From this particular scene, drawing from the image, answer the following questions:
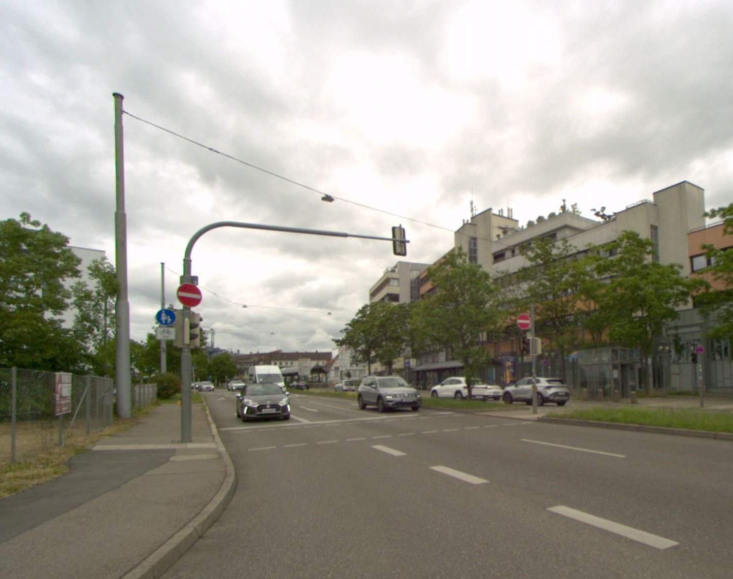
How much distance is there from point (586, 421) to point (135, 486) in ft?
34.8

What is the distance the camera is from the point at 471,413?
17.4 m

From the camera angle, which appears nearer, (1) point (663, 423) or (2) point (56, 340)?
(1) point (663, 423)

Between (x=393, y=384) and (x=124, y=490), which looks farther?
(x=393, y=384)

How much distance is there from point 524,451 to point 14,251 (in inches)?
727

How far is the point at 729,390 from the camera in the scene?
99.8 ft

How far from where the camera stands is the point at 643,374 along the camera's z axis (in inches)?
1427

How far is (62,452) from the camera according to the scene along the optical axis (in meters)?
10.9

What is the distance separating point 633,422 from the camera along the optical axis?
10.4 m

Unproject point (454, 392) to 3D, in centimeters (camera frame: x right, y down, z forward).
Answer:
(531, 589, 2572)

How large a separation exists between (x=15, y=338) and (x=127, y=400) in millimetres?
3570

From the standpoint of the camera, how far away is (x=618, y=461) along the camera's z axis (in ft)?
23.1

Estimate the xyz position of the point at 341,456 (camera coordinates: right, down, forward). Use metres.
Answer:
(-0.45, 3.59, 9.86)

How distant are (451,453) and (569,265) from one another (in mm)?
29097

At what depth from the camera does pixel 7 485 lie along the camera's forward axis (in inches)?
298

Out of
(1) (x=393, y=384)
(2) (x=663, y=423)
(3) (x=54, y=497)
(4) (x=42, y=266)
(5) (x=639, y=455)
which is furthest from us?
(1) (x=393, y=384)

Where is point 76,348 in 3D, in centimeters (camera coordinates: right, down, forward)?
(-877, 206, 1709)

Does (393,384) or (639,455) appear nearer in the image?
(639,455)

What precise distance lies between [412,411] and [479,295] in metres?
6.39

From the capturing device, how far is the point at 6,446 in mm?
8267

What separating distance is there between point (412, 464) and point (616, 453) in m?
4.02

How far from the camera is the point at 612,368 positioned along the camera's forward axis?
87.9 feet

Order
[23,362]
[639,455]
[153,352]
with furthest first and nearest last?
[153,352] > [23,362] > [639,455]
